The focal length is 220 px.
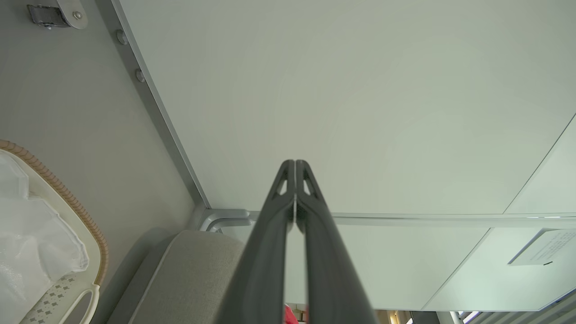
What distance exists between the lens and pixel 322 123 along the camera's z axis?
0.613 meters

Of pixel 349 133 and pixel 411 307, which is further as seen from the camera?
pixel 411 307

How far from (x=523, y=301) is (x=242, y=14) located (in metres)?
1.986

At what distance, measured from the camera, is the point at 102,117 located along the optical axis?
1.695 ft

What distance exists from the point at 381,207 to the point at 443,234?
0.300 m

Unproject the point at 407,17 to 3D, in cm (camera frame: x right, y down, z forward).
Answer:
(24.2, -27.9, 43.5)

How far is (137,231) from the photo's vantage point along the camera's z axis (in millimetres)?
619

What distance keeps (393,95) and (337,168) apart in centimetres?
27.4

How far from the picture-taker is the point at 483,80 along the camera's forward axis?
1.608 ft

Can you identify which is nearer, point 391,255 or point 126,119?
point 126,119

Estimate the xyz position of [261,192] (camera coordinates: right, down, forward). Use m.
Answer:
(-0.098, 0.140, 0.809)

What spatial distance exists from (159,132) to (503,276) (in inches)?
66.13

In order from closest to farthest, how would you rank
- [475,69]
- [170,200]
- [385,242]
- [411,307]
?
[475,69], [170,200], [385,242], [411,307]

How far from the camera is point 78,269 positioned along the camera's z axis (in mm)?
347

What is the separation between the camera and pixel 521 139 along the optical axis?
1.858 feet

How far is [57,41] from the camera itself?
412mm

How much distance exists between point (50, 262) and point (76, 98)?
330 millimetres

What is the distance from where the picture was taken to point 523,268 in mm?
970

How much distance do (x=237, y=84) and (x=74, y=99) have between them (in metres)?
0.356

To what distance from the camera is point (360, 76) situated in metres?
0.522

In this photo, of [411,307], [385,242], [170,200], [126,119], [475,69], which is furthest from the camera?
[411,307]

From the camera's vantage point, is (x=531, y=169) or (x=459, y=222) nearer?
(x=531, y=169)

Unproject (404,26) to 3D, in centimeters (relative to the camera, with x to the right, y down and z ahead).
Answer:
(24.0, -26.6, 44.6)
